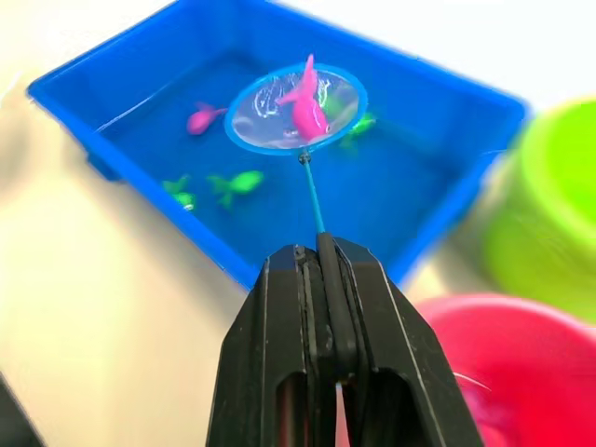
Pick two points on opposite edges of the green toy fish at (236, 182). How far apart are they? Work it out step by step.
Actual span ≈ 3.5 cm
Edges: (217, 193), (259, 171)
Span in pixels = sqrt((259 - 217)^2 + (193 - 171)^2) = 47 px
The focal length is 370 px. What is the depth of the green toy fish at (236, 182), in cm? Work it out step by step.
Depth = focal length * actual span / span in pixels = 370 * 3.5 / 47 = 27.6 cm
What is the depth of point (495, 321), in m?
0.149
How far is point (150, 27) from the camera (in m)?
0.297
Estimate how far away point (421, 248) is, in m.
0.177
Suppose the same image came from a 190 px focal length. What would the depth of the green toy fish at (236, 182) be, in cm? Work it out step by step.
Depth = focal length * actual span / span in pixels = 190 * 3.5 / 47 = 14.1 cm
